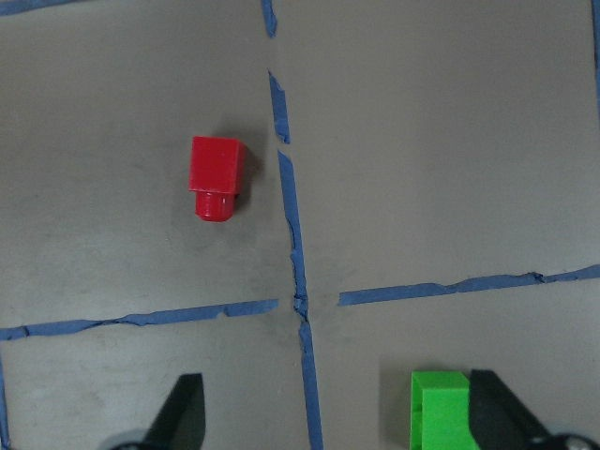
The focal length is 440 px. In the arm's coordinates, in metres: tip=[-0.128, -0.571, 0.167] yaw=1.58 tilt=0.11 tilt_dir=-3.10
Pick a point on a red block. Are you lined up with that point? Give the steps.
Red block: pixel (217, 157)
Where the gripper would land: (319, 301)
Gap right in the picture ≈ -0.067 m
Gap up in the picture ≈ 0.104 m
Picture right, in the arm's axes = (cos(yaw), sin(yaw)) = (cos(1.58), sin(1.58)) = (-0.009, 1.000)
Picture up, in the arm's axes = (-sin(yaw), cos(yaw)) = (-1.000, -0.009)
Move = gap right · picture right + gap up · picture up = -0.067 · (-0.009, 1.000) + 0.104 · (-1.000, -0.009) = (-0.103, -0.068) m
Goal = tip + move = (-0.128, -0.571) + (-0.103, -0.068) = (-0.231, -0.639) m
Length of the move = √((-0.103)² + (-0.068)²) = 0.123 m
Lined up (within 0.02 m)? 0.123 ≥ 0.02, so no
